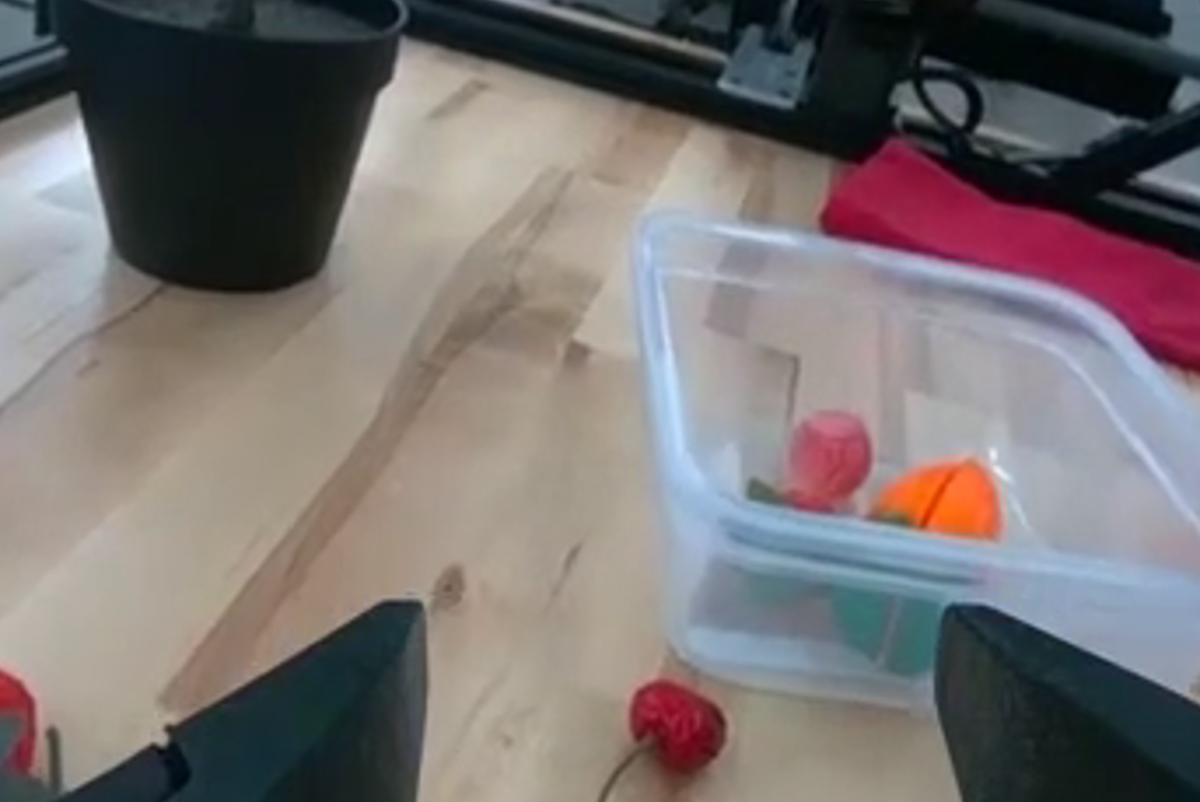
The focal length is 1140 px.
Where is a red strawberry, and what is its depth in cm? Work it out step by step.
Location: (680, 723)
Opposite edges: (642, 691), (712, 754)
Apparent size = sqrt((712 - 642)^2 + (754 - 691)^2) = 94 px
Real size: about 2.2 cm
Depth = focal length * real size / apparent size = 1140 * 2.2 / 94 = 26.7 cm
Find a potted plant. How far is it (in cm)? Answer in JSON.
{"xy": [229, 40], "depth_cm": 34.6}
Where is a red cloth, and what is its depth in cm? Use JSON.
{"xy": [1198, 313], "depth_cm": 59.9}
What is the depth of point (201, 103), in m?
0.360
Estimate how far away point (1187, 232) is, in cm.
68.1
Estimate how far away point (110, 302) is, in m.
0.390
